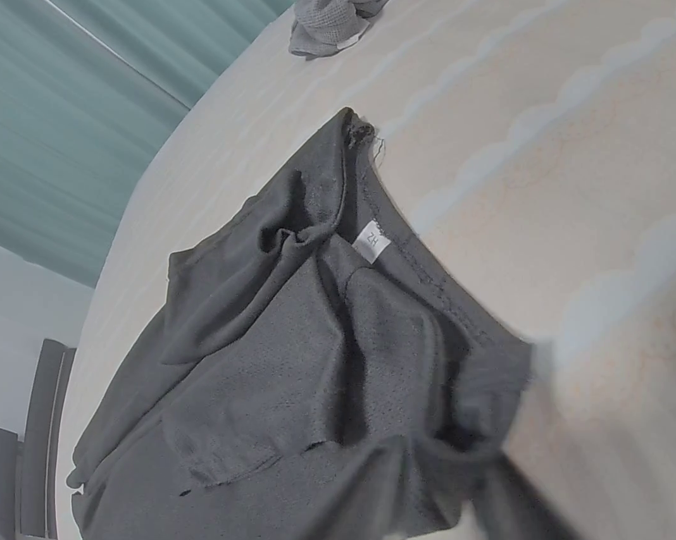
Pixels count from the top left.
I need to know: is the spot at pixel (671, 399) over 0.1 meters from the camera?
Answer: no
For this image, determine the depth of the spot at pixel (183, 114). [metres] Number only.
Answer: 1.515
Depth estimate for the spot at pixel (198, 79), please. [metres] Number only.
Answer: 1.403
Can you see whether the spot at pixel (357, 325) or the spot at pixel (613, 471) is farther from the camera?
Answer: spot at pixel (357, 325)
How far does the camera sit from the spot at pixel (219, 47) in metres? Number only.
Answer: 1.307
